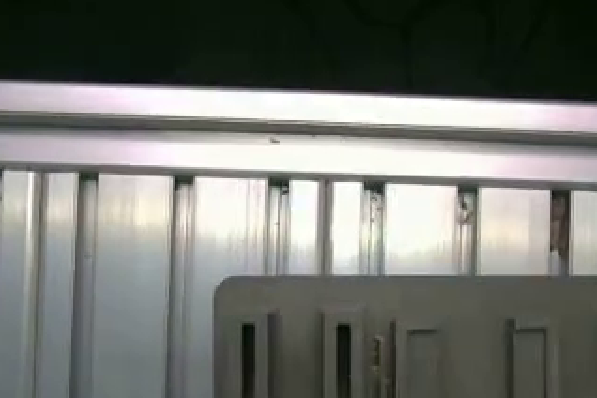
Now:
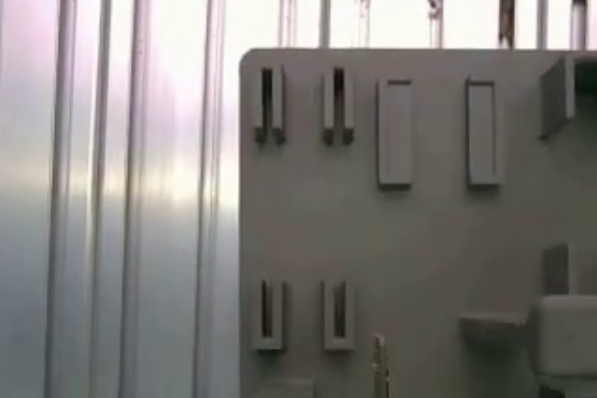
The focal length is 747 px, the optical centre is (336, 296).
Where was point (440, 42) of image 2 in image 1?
[473, 255]
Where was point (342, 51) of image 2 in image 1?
[348, 281]
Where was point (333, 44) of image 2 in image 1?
[336, 266]
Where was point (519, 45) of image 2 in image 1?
[575, 263]
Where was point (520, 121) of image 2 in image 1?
[578, 370]
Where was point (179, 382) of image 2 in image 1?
out of view
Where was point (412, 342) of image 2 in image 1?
out of view
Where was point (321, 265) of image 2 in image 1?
out of view
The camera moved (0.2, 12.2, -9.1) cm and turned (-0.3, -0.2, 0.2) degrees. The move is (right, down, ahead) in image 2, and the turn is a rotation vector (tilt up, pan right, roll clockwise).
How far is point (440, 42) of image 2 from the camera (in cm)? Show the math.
Same point in image 1: (473, 255)
Lens distortion: small
Without the rotation = (473, 255) rotated by (0.3, 0.2, -0.2) degrees = (476, 251)
Shift in y = 251 - 42 = 209 px
Pixels from centre = 251 - 296 = -45 px
Depth = (focal length × move down - pixels from centre × move ahead) / shift = (747 × 12.2 - (-45) × (-9.1)) / 209 = (9113.4 - 409.5) / 209 = 8703.9 / 209 = 41.6 cm
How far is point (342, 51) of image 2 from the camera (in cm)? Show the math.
Same point in image 1: (348, 281)
Lens distortion: small
Without the rotation = (348, 281) rotated by (0.3, 0.2, -0.2) degrees = (351, 277)
Shift in y = 277 - 51 = 226 px
Pixels from centre = 277 - 296 = -19 px
Depth = (focal length × move down - pixels from centre × move ahead) / shift = (747 × 12.2 - (-19) × (-9.1)) / 226 = (9113.4 - 172.9) / 226 = 8940.5 / 226 = 39.6 cm
